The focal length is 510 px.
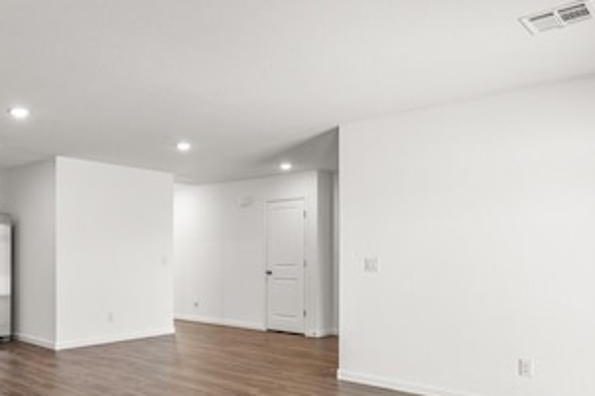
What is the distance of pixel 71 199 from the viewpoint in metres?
6.55

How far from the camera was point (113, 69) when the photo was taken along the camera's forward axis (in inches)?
143

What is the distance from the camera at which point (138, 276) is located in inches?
293

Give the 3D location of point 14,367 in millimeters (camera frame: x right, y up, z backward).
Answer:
(-3134, -1865, -4966)

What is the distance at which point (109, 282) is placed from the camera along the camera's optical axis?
274 inches

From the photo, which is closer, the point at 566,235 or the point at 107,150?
the point at 566,235

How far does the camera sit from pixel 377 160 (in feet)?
17.6

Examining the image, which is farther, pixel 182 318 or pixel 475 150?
pixel 182 318

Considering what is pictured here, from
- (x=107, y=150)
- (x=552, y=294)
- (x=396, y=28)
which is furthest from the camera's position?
(x=107, y=150)

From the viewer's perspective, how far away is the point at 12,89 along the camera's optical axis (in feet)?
12.6

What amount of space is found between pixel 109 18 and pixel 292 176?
600cm

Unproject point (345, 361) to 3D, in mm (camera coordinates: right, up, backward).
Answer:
(447, -1673, -5259)

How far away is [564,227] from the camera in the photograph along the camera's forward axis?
14.8 ft

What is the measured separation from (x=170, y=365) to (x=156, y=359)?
368 millimetres

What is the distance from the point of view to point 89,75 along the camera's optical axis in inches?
146

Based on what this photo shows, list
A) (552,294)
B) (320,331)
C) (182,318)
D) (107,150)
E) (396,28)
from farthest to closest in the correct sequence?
(182,318)
(320,331)
(107,150)
(552,294)
(396,28)

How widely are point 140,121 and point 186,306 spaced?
5534mm

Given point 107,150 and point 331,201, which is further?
point 331,201

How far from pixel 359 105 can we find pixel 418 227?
1234 millimetres

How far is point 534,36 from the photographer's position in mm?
3701

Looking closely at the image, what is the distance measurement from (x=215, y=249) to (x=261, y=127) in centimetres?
440

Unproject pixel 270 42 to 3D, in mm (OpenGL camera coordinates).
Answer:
(-212, 946, -3396)

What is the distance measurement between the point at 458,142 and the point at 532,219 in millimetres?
885
